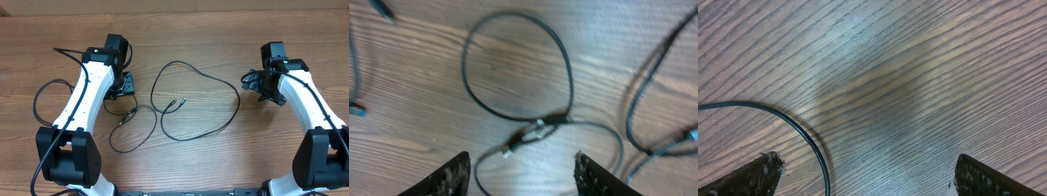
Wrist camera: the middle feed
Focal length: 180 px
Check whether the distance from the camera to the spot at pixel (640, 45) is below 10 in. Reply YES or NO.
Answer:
YES
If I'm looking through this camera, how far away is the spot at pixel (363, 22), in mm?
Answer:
Looks like 192 mm.
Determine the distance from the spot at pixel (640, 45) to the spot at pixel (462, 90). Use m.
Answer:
Looks like 0.194 m.
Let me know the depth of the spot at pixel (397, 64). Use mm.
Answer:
The spot at pixel (397, 64) sits about 205 mm away.
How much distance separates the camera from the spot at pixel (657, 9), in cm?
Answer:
I'd estimate 15.9 cm.
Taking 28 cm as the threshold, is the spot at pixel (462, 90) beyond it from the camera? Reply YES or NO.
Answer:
NO
